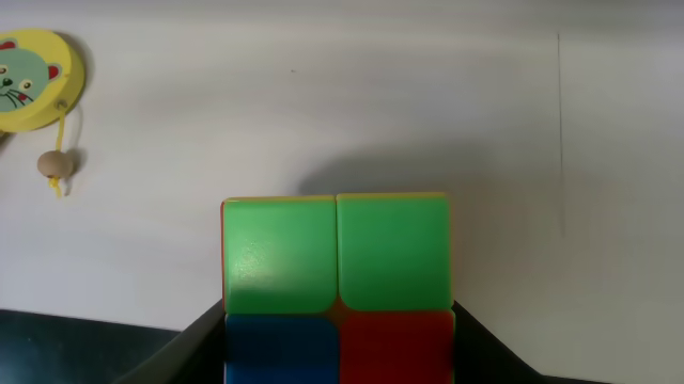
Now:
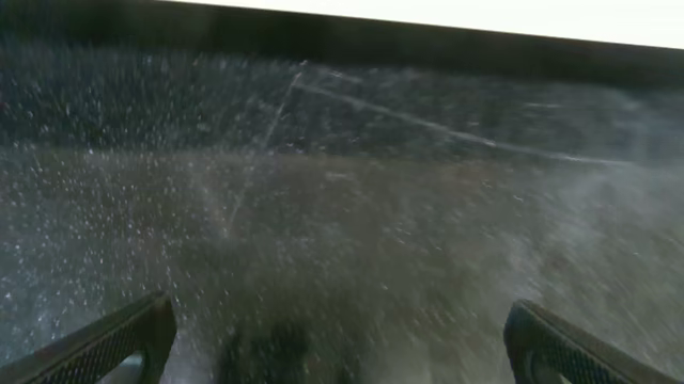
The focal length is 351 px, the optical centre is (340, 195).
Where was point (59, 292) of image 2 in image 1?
out of view
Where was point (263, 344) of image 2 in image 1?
out of view
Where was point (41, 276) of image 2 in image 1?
out of view
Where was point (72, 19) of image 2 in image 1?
out of view
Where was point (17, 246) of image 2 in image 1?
out of view
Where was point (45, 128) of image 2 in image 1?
out of view
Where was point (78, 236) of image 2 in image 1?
out of view
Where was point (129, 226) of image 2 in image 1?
out of view
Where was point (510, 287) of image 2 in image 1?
out of view
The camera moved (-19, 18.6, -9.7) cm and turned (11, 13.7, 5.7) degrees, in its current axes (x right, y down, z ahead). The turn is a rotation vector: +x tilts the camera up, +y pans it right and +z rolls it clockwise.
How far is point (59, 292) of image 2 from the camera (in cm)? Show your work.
In image 1: out of view, so can't triangulate
Depth by eye: about 18.4 cm
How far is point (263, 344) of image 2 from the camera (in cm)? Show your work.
In image 1: out of view, so can't triangulate
Depth by eye: about 18.7 cm
